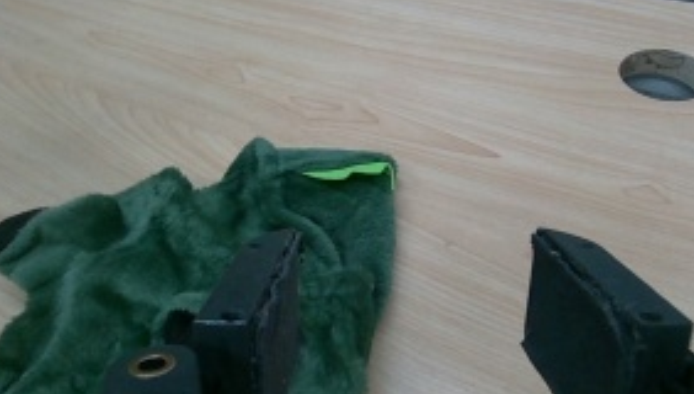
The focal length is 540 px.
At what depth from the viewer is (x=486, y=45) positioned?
0.346m

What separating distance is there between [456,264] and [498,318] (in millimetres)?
32

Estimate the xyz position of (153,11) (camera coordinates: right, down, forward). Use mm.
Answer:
(-149, -143, 431)

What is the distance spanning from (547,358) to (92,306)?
186 mm

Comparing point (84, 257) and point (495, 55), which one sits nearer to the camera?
point (84, 257)

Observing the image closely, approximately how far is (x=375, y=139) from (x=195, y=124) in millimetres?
111

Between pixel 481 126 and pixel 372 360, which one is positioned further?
pixel 481 126

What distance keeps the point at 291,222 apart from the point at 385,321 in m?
0.060

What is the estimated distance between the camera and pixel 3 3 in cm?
47.1

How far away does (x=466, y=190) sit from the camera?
10.47 inches

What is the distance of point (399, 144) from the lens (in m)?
0.294

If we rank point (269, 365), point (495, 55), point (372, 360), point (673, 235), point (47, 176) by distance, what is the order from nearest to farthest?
point (269, 365) → point (372, 360) → point (673, 235) → point (47, 176) → point (495, 55)

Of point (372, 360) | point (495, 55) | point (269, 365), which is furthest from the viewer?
point (495, 55)

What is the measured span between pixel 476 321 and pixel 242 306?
161 mm

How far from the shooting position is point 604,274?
8.0cm

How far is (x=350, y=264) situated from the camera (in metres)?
0.227

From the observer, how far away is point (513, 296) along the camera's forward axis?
0.728 ft

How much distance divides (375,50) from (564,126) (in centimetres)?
13.4

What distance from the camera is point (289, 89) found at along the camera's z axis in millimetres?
340

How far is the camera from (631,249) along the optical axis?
229mm

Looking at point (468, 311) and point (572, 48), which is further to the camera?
point (572, 48)

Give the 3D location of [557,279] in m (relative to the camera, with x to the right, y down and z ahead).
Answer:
(0.035, 0.014, 0.087)

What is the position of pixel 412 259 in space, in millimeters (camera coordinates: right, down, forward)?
(30, 29, 242)
